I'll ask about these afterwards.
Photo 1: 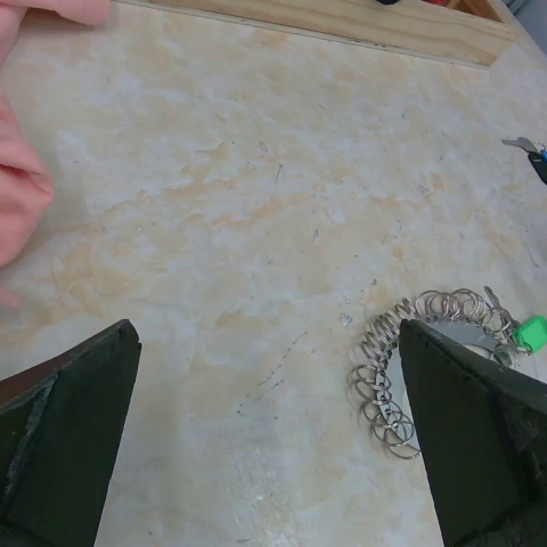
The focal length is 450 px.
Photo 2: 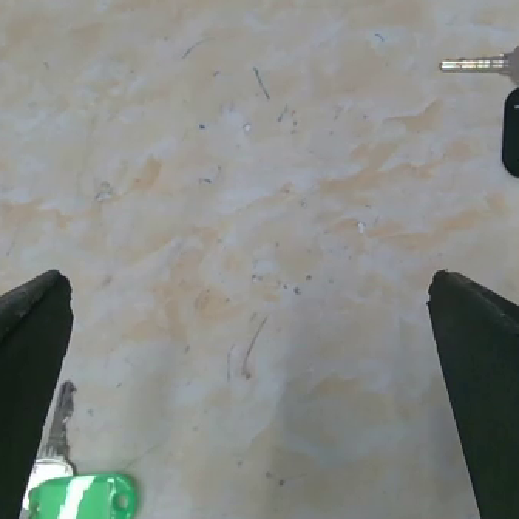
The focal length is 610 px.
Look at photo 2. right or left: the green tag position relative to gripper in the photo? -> Left.
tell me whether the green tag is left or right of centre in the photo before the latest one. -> Right.
